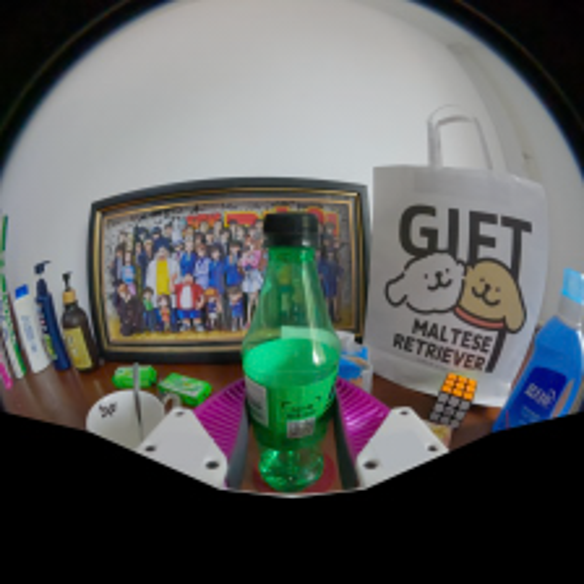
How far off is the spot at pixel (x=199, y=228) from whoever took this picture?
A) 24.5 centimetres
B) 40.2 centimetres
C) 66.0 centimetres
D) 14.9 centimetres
B) 40.2 centimetres
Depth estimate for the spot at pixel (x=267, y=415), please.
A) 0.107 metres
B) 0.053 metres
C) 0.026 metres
A) 0.107 metres
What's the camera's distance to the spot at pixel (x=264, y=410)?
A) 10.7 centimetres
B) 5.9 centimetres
A) 10.7 centimetres
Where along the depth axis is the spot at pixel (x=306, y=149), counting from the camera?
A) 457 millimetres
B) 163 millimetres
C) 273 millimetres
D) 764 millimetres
A) 457 millimetres
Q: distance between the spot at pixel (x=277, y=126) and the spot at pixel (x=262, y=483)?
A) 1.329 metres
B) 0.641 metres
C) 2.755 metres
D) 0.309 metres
B) 0.641 metres
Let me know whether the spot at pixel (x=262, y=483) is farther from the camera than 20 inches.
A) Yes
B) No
B) No
